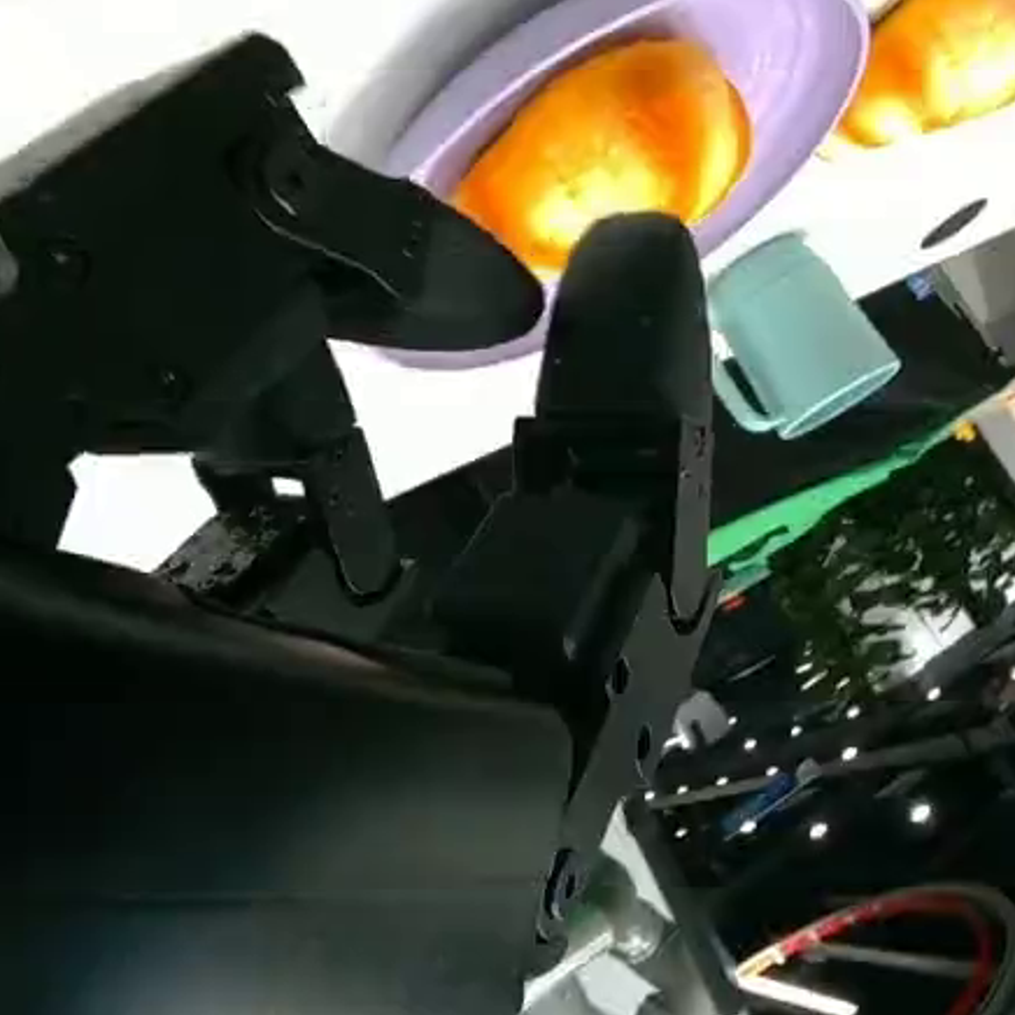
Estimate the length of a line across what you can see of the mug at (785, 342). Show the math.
True size ≈ 10.9 cm
Opposite edges: (732, 263), (835, 418)
Size in the image = √((835 - 732)² + (418 - 263)²) = 186 px
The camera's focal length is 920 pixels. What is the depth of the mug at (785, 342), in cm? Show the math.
Depth = focal length · true size / size in the image = 920 · 10.9 / 186 = 53.9 cm
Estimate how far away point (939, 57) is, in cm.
33.4
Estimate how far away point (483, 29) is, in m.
0.239
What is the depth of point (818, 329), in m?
0.496
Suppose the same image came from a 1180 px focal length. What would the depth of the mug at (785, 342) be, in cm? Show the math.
Depth = focal length · true size / size in the image = 1180 · 10.9 / 186 = 69.2 cm
